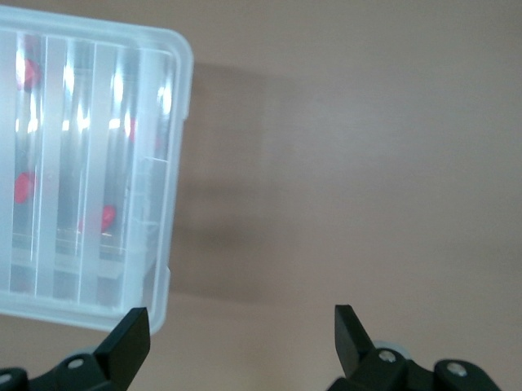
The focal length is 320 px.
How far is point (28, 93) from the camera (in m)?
0.392
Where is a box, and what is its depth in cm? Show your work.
Pixel: (95, 91)
Endpoints: (64, 322), (98, 20)
Span in pixels = sqrt((98 - 64)^2 + (322 - 20)^2) = 304 px
True span ≈ 39.3 cm
Distance from the camera = focal length * true span / span in pixels = 320 * 39.3 / 304 = 41.4 cm
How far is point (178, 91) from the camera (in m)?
0.385
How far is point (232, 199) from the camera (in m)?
0.573
